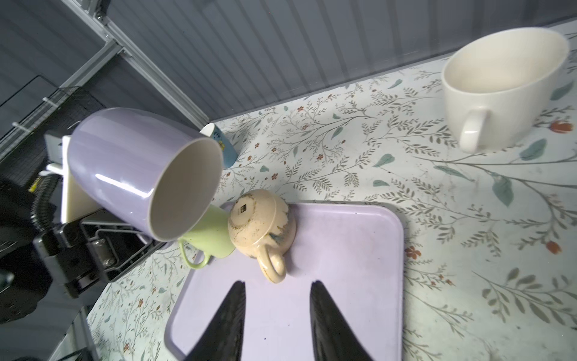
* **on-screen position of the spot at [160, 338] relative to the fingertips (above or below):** below
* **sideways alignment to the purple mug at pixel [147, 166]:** left by 8.3 centimeters
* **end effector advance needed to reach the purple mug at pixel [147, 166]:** 5.9 centimeters
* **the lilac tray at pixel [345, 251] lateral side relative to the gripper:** right
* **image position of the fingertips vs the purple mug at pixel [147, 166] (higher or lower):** lower
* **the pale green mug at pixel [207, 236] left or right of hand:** left
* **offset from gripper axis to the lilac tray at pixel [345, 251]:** right by 9.5 centimeters, down by 12.2 centimeters
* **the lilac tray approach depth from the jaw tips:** 14.0 centimeters
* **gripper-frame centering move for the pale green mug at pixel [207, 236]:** left by 12.1 centimeters, down by 16.1 centimeters
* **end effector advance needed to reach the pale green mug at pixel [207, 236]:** 21.3 centimeters
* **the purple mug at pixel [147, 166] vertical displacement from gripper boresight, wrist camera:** up by 3.4 centimeters
